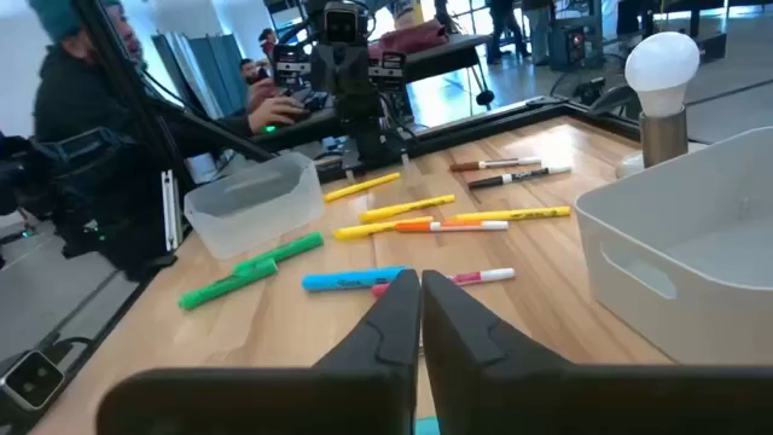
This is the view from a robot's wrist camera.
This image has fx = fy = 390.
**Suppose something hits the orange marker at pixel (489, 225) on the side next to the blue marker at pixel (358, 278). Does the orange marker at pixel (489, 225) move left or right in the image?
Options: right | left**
right

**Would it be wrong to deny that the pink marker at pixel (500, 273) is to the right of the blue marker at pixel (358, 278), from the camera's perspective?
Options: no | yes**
yes

